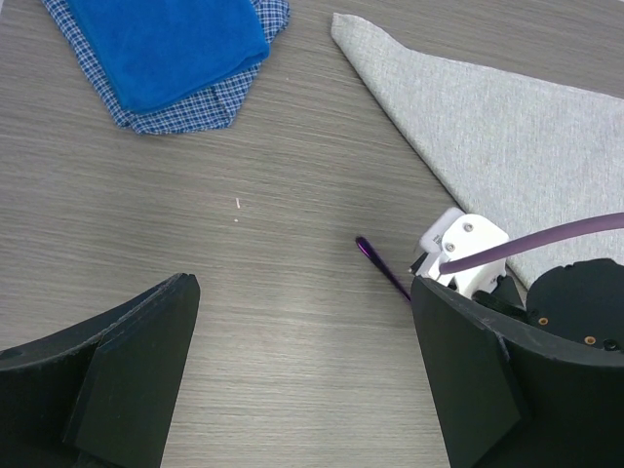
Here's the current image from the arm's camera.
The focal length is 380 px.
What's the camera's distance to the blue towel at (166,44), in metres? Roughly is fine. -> 0.35
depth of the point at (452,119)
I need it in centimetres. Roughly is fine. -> 45
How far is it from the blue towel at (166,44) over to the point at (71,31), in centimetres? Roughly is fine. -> 9
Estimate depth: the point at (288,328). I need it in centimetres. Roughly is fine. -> 38
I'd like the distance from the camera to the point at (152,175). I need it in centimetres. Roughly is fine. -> 37
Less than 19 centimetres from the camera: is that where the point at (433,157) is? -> No.
